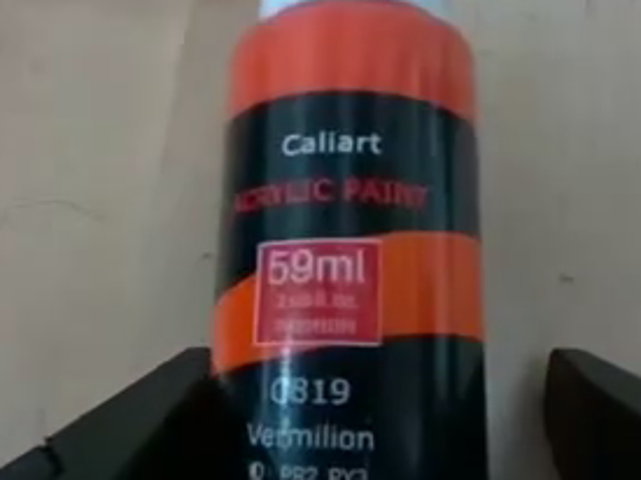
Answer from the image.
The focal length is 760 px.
The depth at the red paint bottle at (348,264) is 8.2 centimeters.
By my estimate, the point at (122,75) is 11.6 centimeters from the camera.
The point at (26,178) has a depth from the camera of 11.1 centimeters.
Between the point at (416,346) and the point at (630,320), the greater distance from the camera belongs to the point at (630,320).
The camera's distance to the point at (479,320) comes out to 8.8 centimeters.
Looking at the point at (495,120) and the point at (453,271), the camera sits closer to the point at (453,271).
